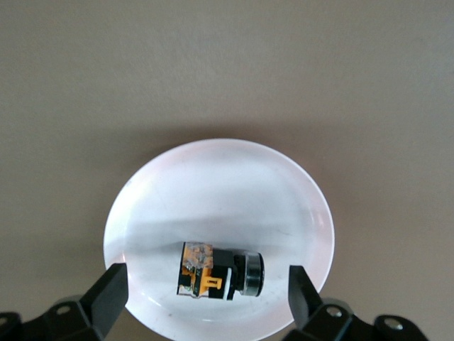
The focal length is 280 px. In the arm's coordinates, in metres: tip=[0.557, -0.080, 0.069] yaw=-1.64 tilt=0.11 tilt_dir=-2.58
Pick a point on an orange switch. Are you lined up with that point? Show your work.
Orange switch: at (220, 273)
Going straight down, the gripper lands at: (209, 225)
Offset right in the picture ≈ 0.008 m
Offset up in the picture ≈ -0.027 m
Picture right, in the arm's axes = (cos(yaw), sin(yaw)) = (cos(-1.64), sin(-1.64)) = (-0.069, -0.998)
Picture up, in the arm's axes = (-sin(yaw), cos(yaw)) = (0.998, -0.069)
Move = offset right × picture right + offset up × picture up = 0.008 × (-0.069, -0.998) + (-0.027) × (0.998, -0.069) = (-0.027, -0.006) m
Target = tip + move = (0.557, -0.080) + (-0.027, -0.006) = (0.530, -0.086) m
Length of the move = √((-0.027)² + (-0.006)²) = 0.028 m
Lined up (within 0.02 m)? 0.028 ≥ 0.02, so no
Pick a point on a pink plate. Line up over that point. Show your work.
Pink plate: at (220, 192)
Going straight down, the gripper lands at: (209, 225)
Offset right in the picture ≈ 0.010 m
Offset up in the picture ≈ 0.029 m
Picture right, in the arm's axes = (cos(yaw), sin(yaw)) = (cos(-1.64), sin(-1.64)) = (-0.069, -0.998)
Picture up, in the arm's axes = (-sin(yaw), cos(yaw)) = (0.998, -0.069)
Move = offset right × picture right + offset up × picture up = 0.010 × (-0.069, -0.998) + 0.029 × (0.998, -0.069) = (0.028, -0.012) m
Target = tip + move = (0.557, -0.080) + (0.028, -0.012) = (0.585, -0.092) m
Length of the move = √(0.028² + (-0.012)²) = 0.030 m
Already lined up (within 0.02 m)? 0.030 ≥ 0.02, so no
